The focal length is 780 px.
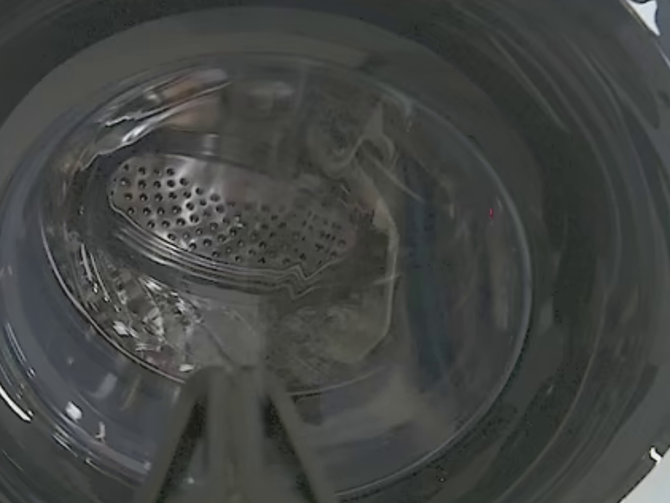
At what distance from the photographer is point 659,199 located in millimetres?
379

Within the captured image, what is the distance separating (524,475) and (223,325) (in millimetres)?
198

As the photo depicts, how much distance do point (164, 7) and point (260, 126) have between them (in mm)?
86

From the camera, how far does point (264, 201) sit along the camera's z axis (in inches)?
17.07

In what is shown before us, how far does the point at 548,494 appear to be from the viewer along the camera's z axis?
466 mm

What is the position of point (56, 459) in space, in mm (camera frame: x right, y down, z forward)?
(-174, 130, 466)

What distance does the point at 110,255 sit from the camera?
0.442m

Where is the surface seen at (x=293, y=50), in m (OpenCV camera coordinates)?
(-0.020, -0.091, 0.357)

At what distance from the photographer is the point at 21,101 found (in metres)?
0.355

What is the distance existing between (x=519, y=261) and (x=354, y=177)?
0.316ft

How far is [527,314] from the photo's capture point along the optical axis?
43.2 cm

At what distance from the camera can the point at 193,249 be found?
449 mm

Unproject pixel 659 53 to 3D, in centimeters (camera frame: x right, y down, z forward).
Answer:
(13.3, -8.2, 34.3)

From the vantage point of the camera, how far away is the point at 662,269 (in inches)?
15.67

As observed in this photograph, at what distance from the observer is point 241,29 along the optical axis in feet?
1.139

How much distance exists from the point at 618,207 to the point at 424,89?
0.355 feet

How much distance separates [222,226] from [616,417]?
0.239 metres

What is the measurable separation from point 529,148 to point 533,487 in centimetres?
20.7
